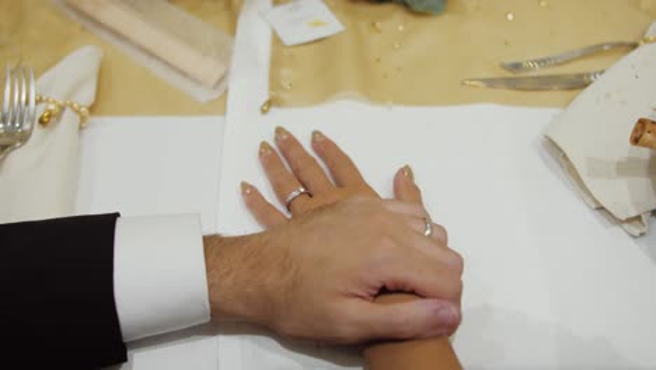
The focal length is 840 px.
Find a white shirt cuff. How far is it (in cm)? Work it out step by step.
Pixel: (159, 275)
Edges: (159, 332), (160, 216)
Size in pixels = √((160 − 159)² + (332 − 216)²) = 116 px
Real size ≈ 8.3 cm
Distance = focal length × real size ÷ size in pixels = 840 × 8.3 ÷ 116 = 60.1 cm
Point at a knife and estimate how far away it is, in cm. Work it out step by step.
Pixel: (538, 81)
Edges: (463, 83), (603, 72)
Size in pixels = √((603 − 463)² + (83 − 72)²) = 140 px
Real size ≈ 13.2 cm
Distance = focal length × real size ÷ size in pixels = 840 × 13.2 ÷ 140 = 79.2 cm
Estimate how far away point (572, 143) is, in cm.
71.3
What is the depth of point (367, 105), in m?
0.78
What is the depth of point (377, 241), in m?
0.60
